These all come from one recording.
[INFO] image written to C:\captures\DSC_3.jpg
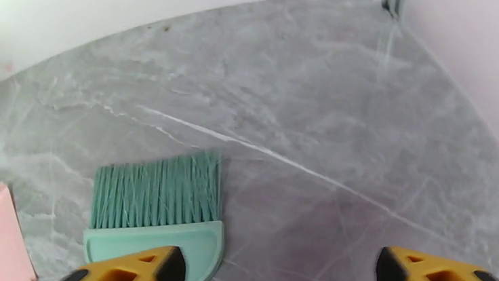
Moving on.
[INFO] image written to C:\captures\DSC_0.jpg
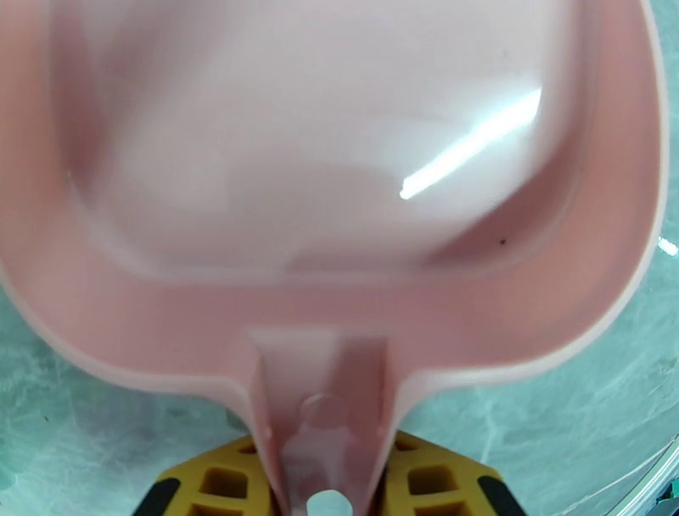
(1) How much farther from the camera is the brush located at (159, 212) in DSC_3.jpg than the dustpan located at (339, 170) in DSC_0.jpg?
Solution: 0.128 metres
